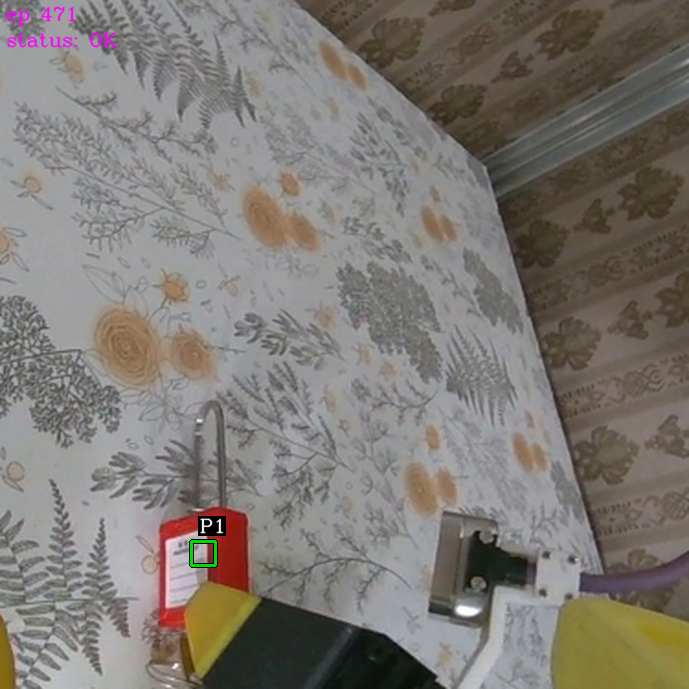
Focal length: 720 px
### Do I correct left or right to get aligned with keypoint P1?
left

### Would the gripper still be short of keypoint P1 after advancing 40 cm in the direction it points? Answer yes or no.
no

